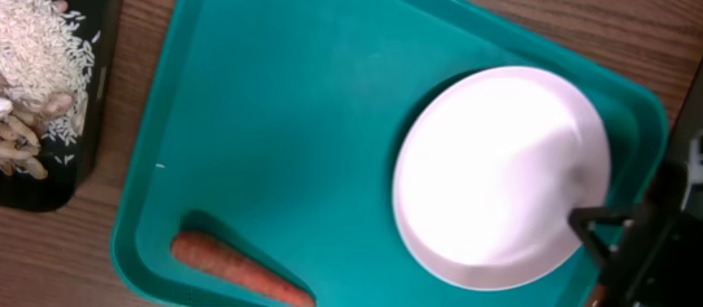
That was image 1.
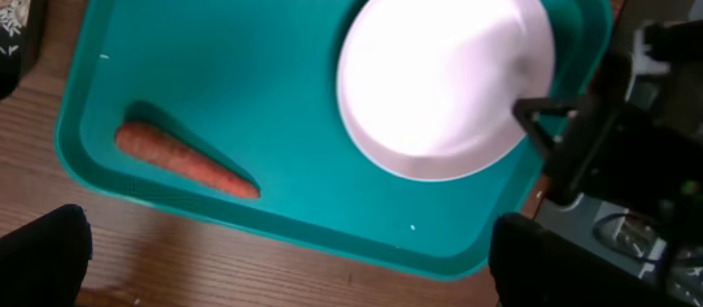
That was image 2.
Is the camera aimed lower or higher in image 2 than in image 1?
lower
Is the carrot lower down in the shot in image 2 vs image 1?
no
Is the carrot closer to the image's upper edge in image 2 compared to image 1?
yes
